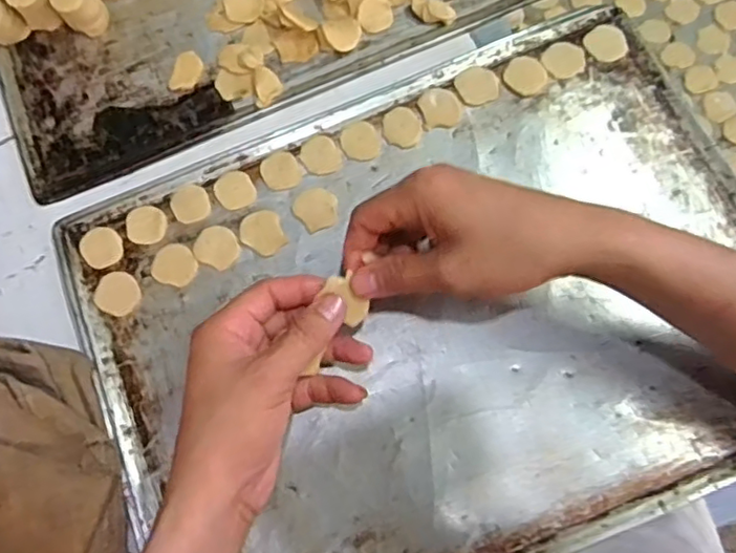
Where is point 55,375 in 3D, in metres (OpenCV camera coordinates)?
(-0.213, 0.067, 0.414)

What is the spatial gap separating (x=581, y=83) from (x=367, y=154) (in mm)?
168

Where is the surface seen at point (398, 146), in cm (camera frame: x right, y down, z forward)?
(2.1, -9.7, 47.2)

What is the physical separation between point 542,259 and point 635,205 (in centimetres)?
17.0

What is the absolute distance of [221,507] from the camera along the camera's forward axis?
318mm

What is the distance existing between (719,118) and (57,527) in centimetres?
66.0

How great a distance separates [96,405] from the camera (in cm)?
41.4

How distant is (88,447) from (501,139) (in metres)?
0.36

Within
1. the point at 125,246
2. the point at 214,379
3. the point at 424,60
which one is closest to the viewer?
the point at 214,379

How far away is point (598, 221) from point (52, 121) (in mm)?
410

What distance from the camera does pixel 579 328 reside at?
434mm

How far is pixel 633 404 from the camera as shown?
421 mm

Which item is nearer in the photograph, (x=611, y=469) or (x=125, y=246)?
(x=611, y=469)

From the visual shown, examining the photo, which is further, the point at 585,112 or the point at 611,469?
the point at 585,112

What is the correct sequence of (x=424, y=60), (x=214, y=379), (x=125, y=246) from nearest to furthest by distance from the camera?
1. (x=214, y=379)
2. (x=125, y=246)
3. (x=424, y=60)

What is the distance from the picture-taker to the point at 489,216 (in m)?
0.34

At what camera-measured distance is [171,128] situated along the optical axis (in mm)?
485

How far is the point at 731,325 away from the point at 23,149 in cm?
49.4

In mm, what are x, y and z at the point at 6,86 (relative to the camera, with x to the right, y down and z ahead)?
(-297, -156, 492)

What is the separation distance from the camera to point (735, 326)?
342 millimetres

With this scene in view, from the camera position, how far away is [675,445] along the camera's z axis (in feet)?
1.35

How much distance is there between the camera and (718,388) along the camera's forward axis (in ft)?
1.38

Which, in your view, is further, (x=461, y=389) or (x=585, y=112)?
(x=585, y=112)
